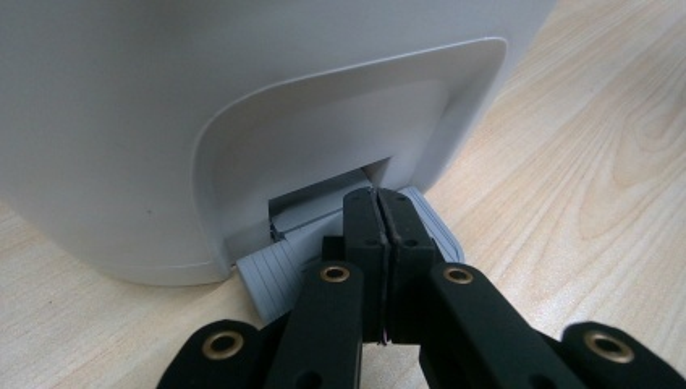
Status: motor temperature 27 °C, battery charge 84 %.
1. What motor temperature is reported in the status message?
The reported motor temperature is 27 °C.
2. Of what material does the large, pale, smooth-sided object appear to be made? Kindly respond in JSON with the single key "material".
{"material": "plastic"}
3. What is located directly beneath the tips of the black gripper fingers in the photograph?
A grey, ridged, pedal-like part is located beneath the tips of the gripper fingers.
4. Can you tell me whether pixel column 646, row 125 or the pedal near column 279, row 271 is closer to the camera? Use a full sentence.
Of pixel column 646, row 125 and the pedal near column 279, row 271, the shallower in depth is the pedal near column 279, row 271.
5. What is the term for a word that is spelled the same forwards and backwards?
Such a word is called a palindrome.
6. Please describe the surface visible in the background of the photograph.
The surface is light in colour and has a visible wood grain pattern.
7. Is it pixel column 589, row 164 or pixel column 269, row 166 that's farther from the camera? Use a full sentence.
Checking pixel column 589, row 164 against pixel column 269, row 166, the farther from the camera turns out to be pixel column 589, row 164.
